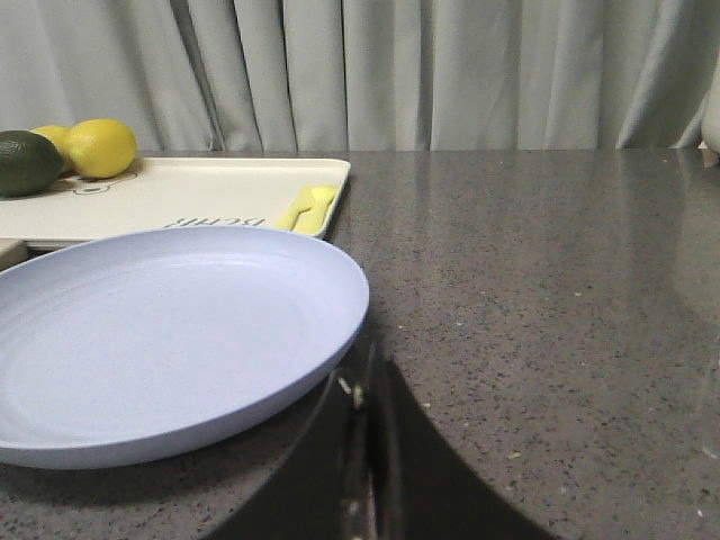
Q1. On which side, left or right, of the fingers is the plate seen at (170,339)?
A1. left

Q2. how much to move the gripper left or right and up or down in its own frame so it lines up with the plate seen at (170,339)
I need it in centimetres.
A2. left: 11.0 and down: 8.4

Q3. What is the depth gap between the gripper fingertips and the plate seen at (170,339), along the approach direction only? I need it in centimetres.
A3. 18.2

